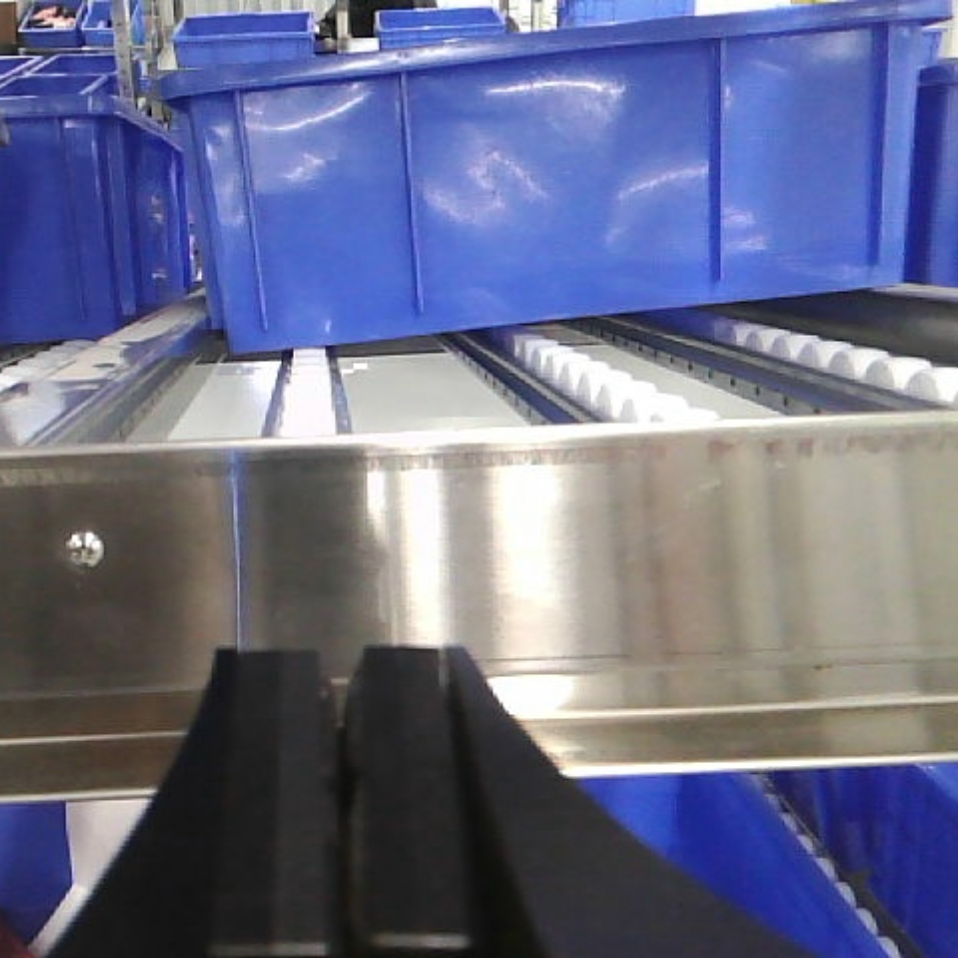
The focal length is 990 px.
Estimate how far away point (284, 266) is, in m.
0.62
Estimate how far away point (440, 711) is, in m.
0.10
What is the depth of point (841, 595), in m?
0.24
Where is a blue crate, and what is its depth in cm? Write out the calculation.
Location: (551, 168)
Edges: (197, 213), (914, 137)
Size in the image = √((914 − 197)² + (213 − 137)²) = 721 px
Physical size ≈ 42.8 cm
Distance from the camera = focal length × physical size ÷ size in the image = 990 × 42.8 ÷ 721 = 58.8 cm
